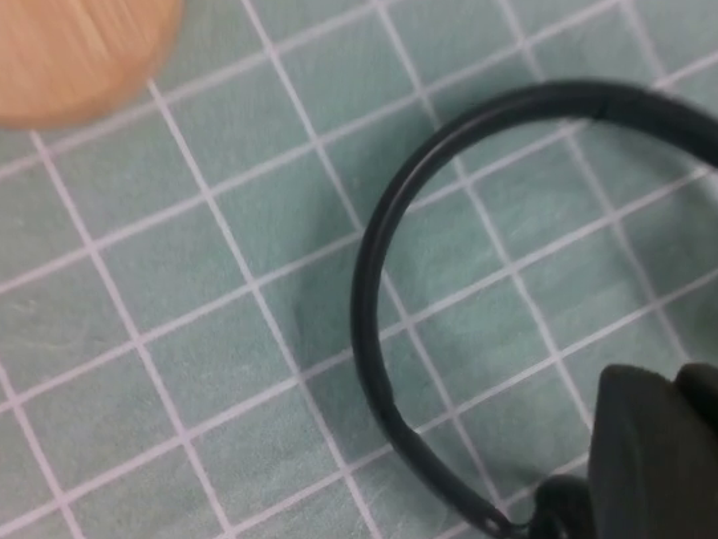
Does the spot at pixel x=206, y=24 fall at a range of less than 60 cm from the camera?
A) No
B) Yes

B

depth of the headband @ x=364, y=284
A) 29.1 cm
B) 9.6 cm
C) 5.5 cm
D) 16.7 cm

A

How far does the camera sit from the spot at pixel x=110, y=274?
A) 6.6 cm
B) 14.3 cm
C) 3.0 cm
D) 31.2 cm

D

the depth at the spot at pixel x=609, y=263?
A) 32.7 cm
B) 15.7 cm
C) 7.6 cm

A

